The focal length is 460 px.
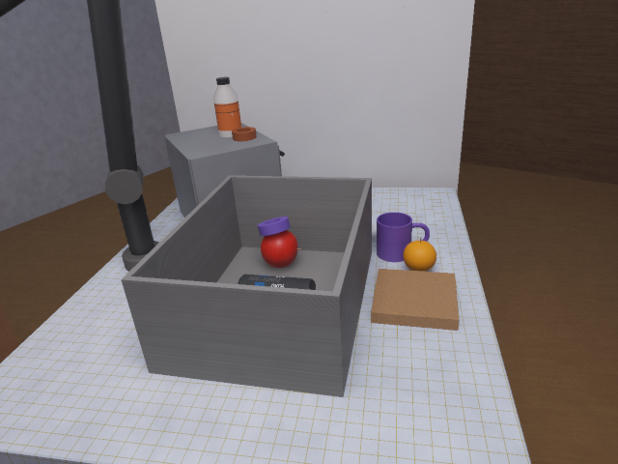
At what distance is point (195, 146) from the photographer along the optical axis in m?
1.041

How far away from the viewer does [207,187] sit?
39.09 inches

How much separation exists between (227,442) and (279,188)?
1.675 feet

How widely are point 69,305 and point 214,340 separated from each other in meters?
0.404

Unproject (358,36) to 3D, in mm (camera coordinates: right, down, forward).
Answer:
(126, -494, 1160)

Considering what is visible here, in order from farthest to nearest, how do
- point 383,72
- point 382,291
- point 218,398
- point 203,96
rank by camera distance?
1. point 203,96
2. point 383,72
3. point 382,291
4. point 218,398

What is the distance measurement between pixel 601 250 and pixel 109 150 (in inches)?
100.95

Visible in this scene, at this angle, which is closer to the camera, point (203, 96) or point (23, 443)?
point (23, 443)

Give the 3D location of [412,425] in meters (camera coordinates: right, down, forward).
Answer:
(0.133, 0.248, 0.587)

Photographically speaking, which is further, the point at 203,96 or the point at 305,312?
the point at 203,96

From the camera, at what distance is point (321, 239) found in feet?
3.214

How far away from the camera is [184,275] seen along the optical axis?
0.779 metres

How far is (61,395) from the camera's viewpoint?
0.671 m

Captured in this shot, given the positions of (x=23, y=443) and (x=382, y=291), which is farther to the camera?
(x=382, y=291)

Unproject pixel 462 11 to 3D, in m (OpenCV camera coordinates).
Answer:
(0.365, -0.527, 1.095)

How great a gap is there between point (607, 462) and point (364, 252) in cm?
120.9

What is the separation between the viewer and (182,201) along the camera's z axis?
3.791 feet

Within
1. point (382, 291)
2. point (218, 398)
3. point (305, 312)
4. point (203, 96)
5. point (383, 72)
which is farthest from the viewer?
point (203, 96)

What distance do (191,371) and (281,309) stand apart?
19.8 cm

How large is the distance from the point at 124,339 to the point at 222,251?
0.251m

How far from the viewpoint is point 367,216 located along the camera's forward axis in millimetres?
851

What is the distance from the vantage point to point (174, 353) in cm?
66.8

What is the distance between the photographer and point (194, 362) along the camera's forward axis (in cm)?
66.7
